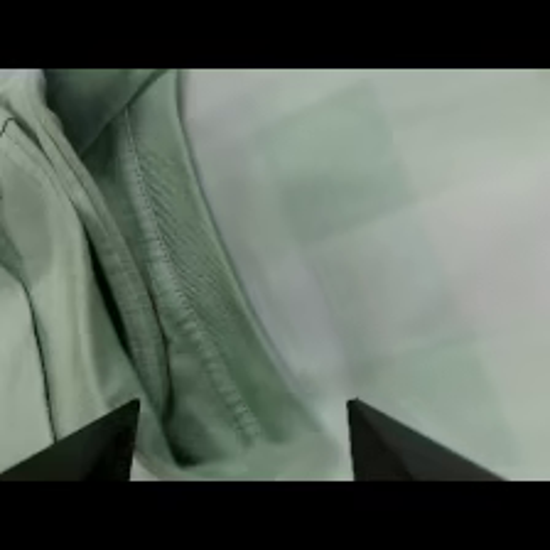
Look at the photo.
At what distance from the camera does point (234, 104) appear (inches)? Approx. 7.4 inches.
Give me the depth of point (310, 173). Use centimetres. Approx. 18.1 centimetres.
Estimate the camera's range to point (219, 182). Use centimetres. Approx. 19.7 centimetres.
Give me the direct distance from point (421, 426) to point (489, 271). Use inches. Approx. 2.1 inches.
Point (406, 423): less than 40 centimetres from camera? Yes.
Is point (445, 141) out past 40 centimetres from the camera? No.
